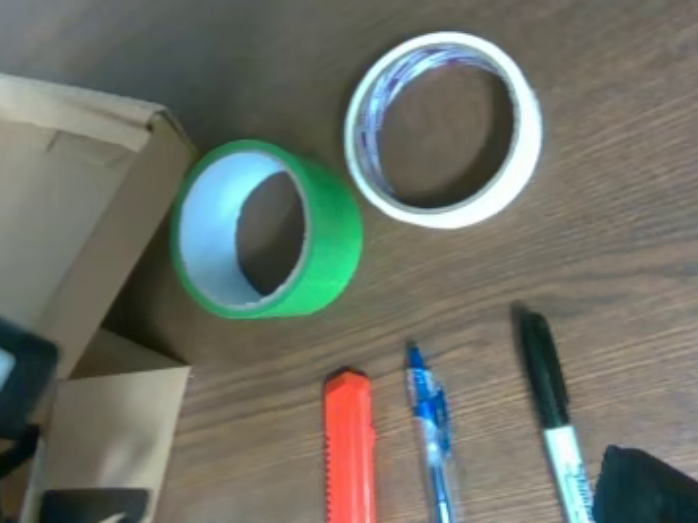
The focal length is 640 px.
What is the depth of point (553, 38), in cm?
30.0
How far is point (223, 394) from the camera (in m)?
0.378
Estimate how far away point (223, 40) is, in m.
0.398
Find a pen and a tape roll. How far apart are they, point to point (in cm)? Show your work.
Pen: at (429, 404), depth ≈ 30.9 cm
Tape roll: at (437, 50), depth ≈ 31.1 cm
Gap in the image plane ≈ 17.2 cm
Depth gap = 31.1 - 30.9 = 0.2 cm
Straight-line distance = sqrt(gap in the image plane^2 + depth gap^2) = sqrt(17.2^2 + 0.2^2) = 17.2 cm
